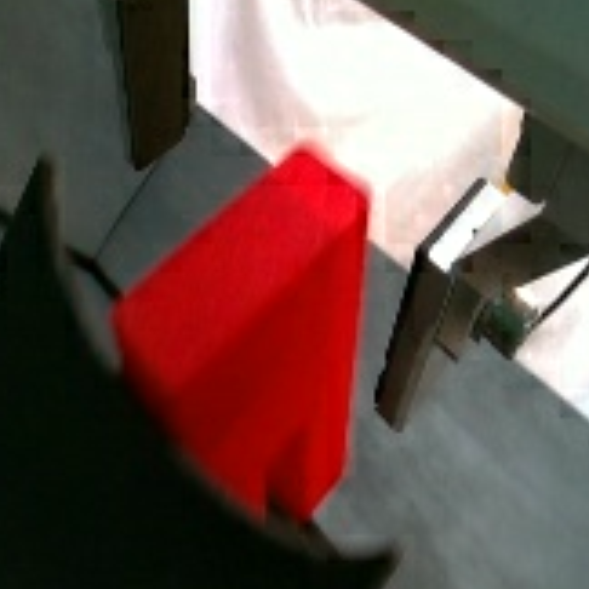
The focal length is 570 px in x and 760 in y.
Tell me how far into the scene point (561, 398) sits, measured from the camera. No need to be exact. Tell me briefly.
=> Somewhere near 42cm.
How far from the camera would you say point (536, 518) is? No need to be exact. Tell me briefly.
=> Approximately 35cm.
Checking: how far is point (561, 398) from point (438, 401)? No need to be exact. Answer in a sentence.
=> I'd say 9cm.
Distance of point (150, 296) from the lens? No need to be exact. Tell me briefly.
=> Roughly 12cm.
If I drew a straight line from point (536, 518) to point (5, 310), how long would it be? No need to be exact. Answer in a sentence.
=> I'd say 32cm.
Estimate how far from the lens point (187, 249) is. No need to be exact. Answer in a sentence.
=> It's roughly 13cm from the lens.
